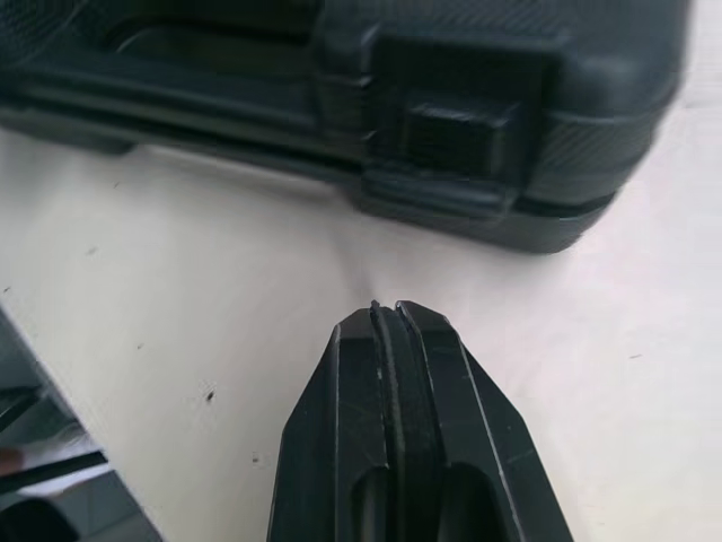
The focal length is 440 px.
Measured in 3D, the distance from pixel x=183, y=317 to pixel x=614, y=426 is 5.1 inches.
Measured in 3D, the distance from pixel x=370, y=370 to pixel x=654, y=489 is 3.4 inches.
Measured in 3D, the distance from pixel x=78, y=217 to pixel x=199, y=376 is 3.2 inches.
Depth comparison of pixel x=370, y=370 and pixel x=78, y=217: the farther is pixel x=78, y=217.
In the depth comparison of pixel x=614, y=426 and pixel x=183, y=317, the closer one is pixel x=614, y=426.
